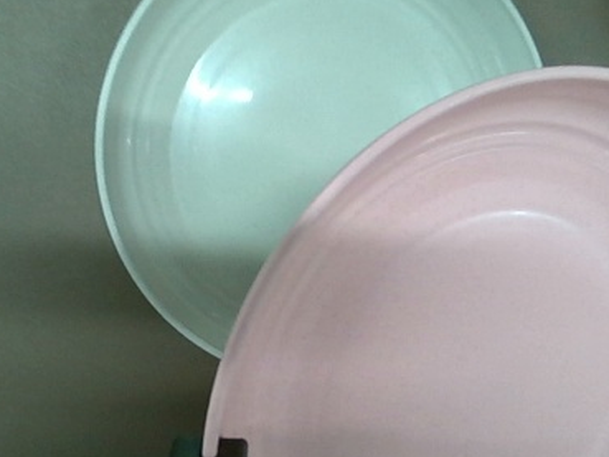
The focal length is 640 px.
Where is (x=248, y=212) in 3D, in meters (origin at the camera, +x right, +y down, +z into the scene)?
(-0.025, -0.007, 0.280)

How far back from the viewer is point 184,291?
272mm

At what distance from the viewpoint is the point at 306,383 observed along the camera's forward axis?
163mm

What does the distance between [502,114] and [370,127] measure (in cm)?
13.7

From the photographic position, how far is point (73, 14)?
0.26m

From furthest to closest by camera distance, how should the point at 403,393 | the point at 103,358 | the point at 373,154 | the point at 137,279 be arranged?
the point at 103,358
the point at 137,279
the point at 403,393
the point at 373,154

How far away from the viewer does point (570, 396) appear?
7.56 inches

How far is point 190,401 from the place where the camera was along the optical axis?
29.3cm

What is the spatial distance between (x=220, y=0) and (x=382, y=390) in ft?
0.56

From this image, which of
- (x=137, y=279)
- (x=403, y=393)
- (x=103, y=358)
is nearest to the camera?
(x=403, y=393)

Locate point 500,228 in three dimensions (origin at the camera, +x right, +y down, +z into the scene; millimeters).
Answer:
(52, 0, 174)

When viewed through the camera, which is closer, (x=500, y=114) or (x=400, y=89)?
(x=500, y=114)

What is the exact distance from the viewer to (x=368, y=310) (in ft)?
0.55

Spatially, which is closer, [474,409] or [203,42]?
[474,409]

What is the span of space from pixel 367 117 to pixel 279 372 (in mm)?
161

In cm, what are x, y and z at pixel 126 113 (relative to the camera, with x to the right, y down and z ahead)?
(-7.3, -4.7, 25.5)

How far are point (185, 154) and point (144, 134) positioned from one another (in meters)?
0.02

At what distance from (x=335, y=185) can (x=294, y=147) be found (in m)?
0.14

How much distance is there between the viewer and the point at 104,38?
264 millimetres

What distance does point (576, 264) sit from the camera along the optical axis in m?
0.18

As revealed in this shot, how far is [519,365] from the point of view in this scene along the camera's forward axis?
0.606ft

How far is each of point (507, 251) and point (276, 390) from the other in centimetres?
7.2

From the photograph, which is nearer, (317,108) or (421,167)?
(421,167)
